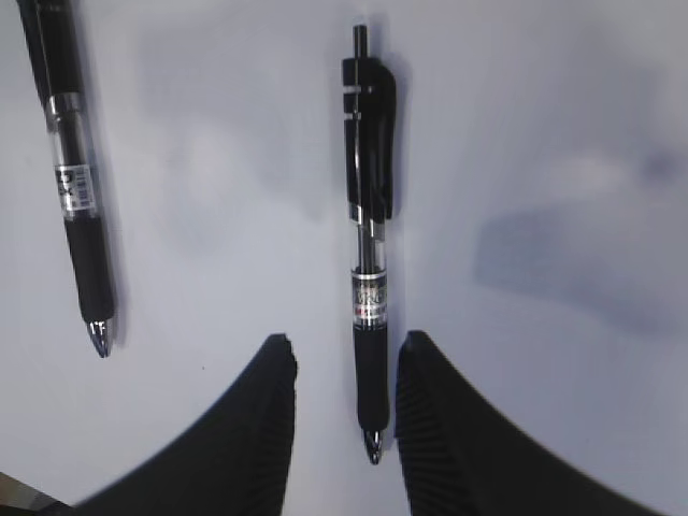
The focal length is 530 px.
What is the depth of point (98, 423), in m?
0.224
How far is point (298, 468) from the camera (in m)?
0.210
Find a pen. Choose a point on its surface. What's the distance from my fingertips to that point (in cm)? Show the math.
Where the fingertips would meet: pixel (341, 348), depth ≈ 12.1 cm
Pen: pixel (369, 81), depth ≈ 15.4 cm
Forward = object depth - fingertip depth = 15.4 - 12.1 = 3.3 cm
Right of the fingertips ≈ 0.8 cm
Down from the fingertips ≈ -7.1 cm
Total distance = √(forward² + right² + down²) = √(3.3² + 0.8² + (-7.1)²) = 7.9 cm
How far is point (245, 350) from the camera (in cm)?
20.0
